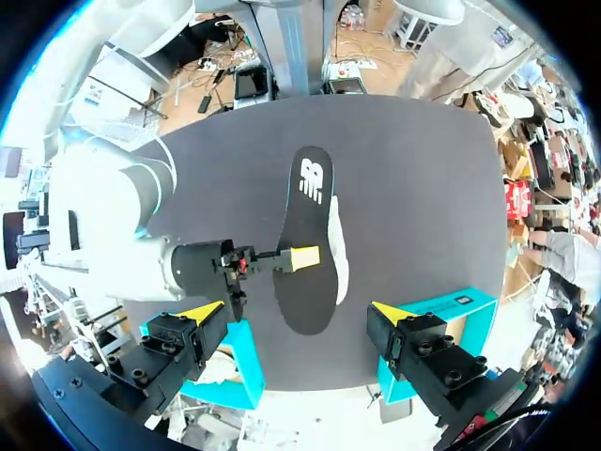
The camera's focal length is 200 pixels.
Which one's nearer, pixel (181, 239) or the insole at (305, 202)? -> insole at (305, 202)
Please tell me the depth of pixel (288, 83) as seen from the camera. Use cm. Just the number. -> 76.0
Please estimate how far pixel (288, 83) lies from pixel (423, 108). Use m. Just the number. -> 0.621
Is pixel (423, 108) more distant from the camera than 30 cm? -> yes
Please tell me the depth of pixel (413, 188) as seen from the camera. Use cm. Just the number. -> 48.6
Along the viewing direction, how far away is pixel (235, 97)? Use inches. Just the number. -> 35.8
